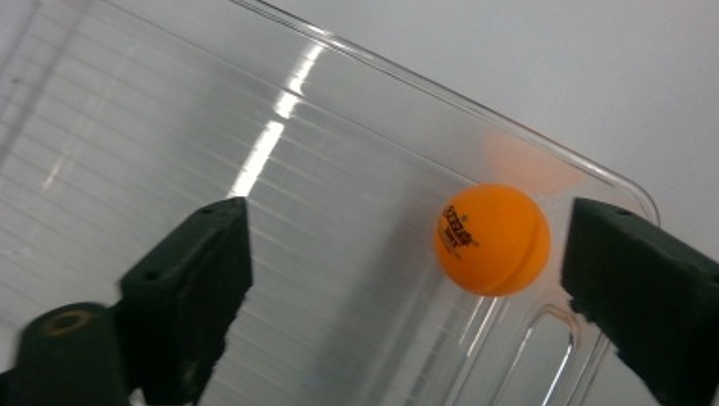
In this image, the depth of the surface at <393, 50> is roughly 19 cm.
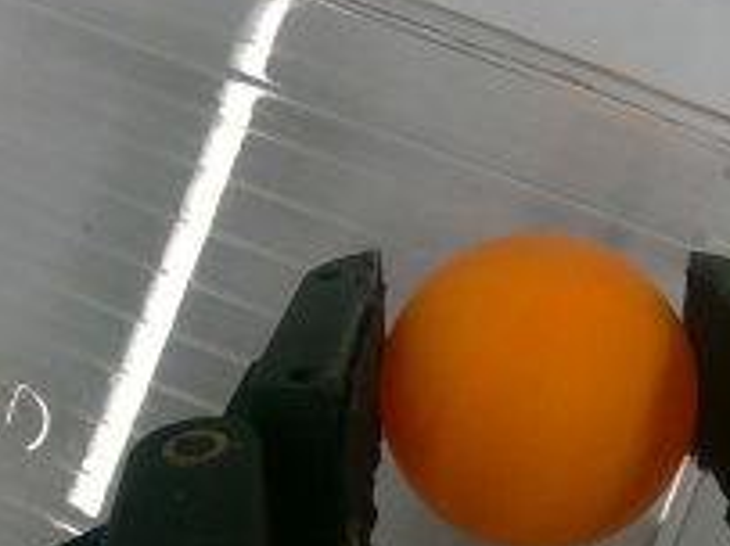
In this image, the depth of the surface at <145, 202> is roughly 16 cm.
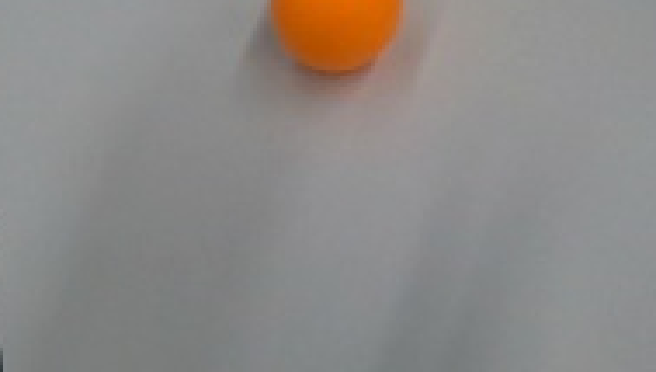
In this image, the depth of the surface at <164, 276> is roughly 24 cm.
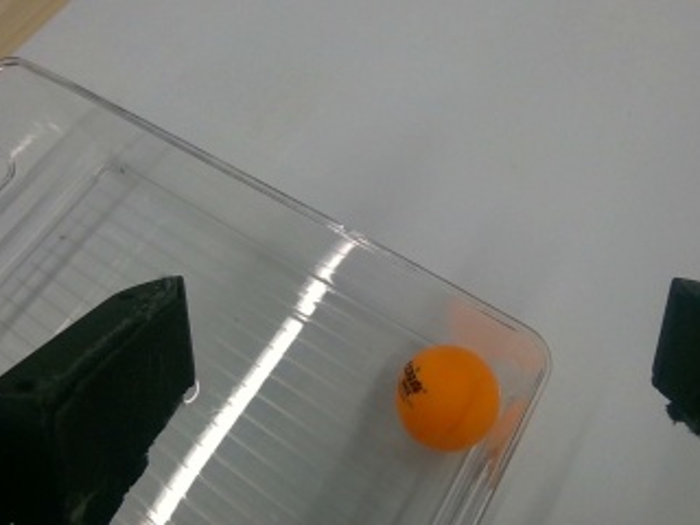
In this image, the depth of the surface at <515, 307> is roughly 22 cm.
